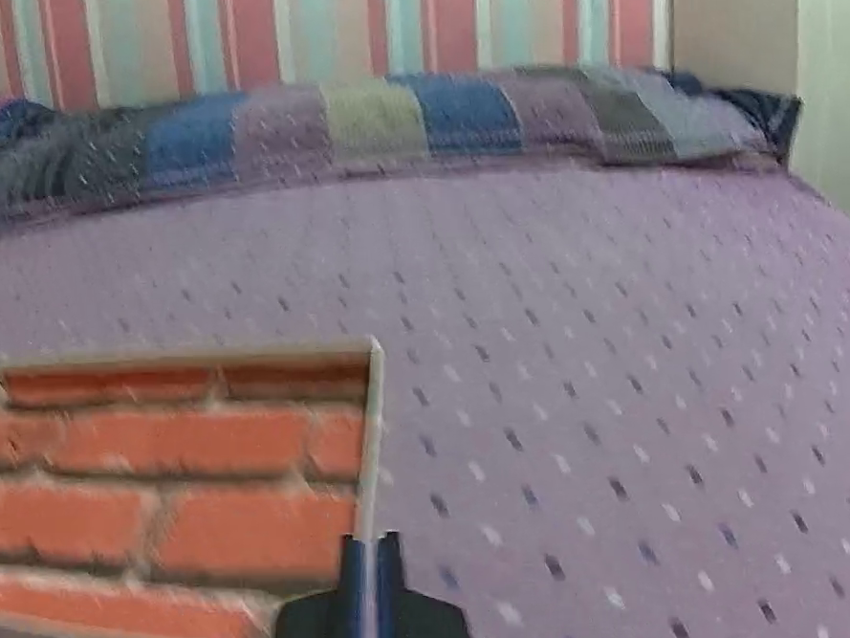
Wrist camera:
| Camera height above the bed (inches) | 8.9 |
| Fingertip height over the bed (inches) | 4.8 |
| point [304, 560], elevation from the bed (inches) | 0.0 |
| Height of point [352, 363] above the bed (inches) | 0.7 |
